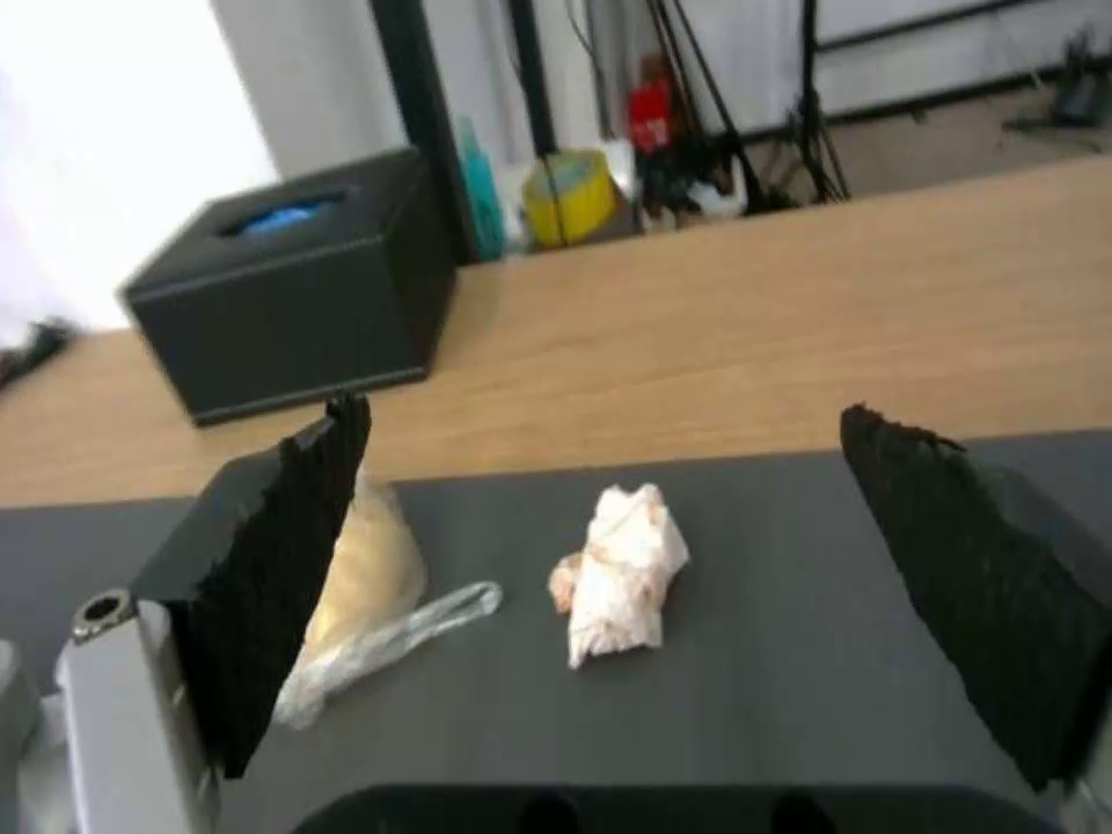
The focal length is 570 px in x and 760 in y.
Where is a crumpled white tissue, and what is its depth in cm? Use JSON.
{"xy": [620, 573], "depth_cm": 23.3}
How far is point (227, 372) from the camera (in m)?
0.41
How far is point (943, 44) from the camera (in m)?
2.40
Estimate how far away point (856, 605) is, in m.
0.23
